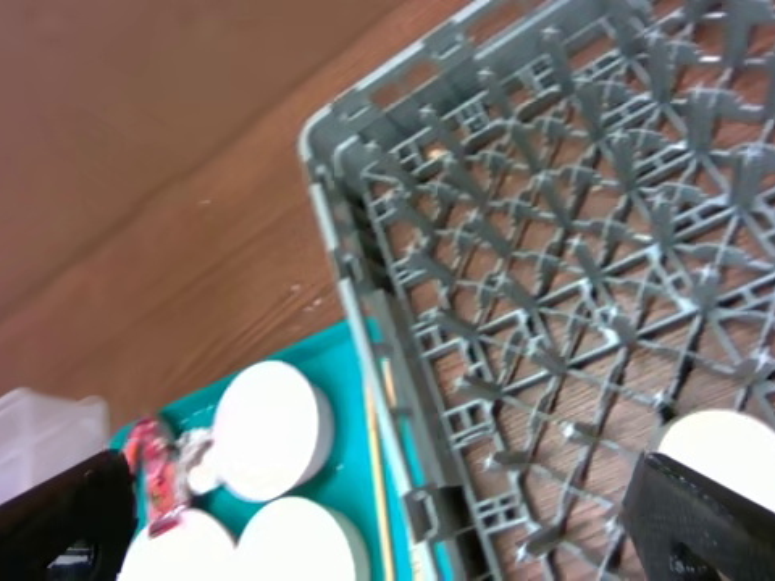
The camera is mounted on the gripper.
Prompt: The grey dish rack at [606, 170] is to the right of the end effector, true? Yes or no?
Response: yes

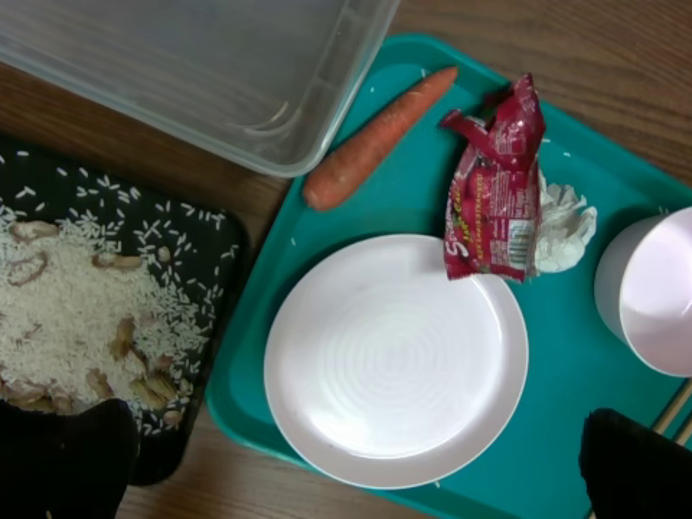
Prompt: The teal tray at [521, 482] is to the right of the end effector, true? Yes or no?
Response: yes

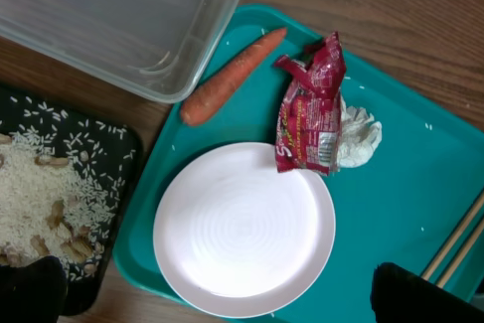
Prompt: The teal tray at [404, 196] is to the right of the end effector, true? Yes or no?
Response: yes

